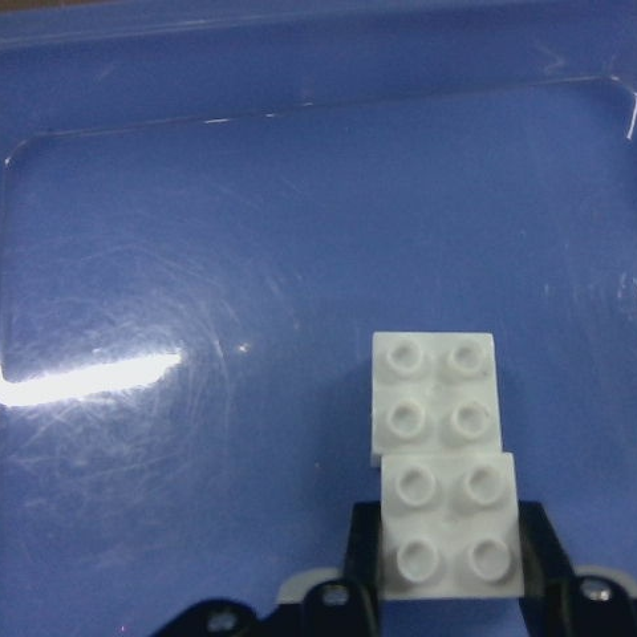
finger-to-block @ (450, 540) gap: 2.1 cm
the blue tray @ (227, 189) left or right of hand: left
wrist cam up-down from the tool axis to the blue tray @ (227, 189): 9.5 cm up
